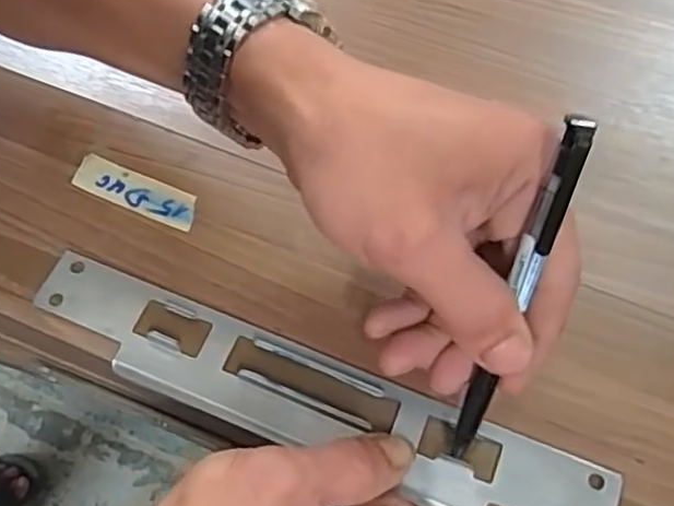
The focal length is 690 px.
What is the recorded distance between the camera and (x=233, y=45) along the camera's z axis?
23.9 cm

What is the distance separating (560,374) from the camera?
30.3 centimetres

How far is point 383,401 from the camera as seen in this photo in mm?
293

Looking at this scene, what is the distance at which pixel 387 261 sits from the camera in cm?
22.5

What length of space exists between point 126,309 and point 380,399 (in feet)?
0.388

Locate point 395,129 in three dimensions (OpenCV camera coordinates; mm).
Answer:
(19, -39, 224)

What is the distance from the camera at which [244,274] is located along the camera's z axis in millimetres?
318

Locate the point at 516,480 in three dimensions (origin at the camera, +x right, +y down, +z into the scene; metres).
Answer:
(0.071, 0.091, 0.281)

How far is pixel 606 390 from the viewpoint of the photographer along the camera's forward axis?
302 mm

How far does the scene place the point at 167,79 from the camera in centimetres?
27.6

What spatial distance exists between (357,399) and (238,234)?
97 millimetres

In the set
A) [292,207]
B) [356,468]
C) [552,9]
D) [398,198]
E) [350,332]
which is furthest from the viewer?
[552,9]

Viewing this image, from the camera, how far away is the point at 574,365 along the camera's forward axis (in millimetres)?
305

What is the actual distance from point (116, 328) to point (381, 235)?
14.1cm

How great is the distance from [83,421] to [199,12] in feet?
3.695

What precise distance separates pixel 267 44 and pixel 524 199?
0.101m

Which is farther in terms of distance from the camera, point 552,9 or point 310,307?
point 552,9

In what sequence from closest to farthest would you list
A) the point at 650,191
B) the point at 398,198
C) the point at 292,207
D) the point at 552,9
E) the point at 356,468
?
1. the point at 398,198
2. the point at 356,468
3. the point at 292,207
4. the point at 650,191
5. the point at 552,9

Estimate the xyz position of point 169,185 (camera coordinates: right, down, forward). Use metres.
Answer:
(-0.083, -0.033, 0.339)

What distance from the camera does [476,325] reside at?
0.755 feet

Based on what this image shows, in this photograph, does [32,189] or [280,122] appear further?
[32,189]

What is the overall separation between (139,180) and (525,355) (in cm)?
20.1

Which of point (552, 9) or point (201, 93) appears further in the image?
point (552, 9)
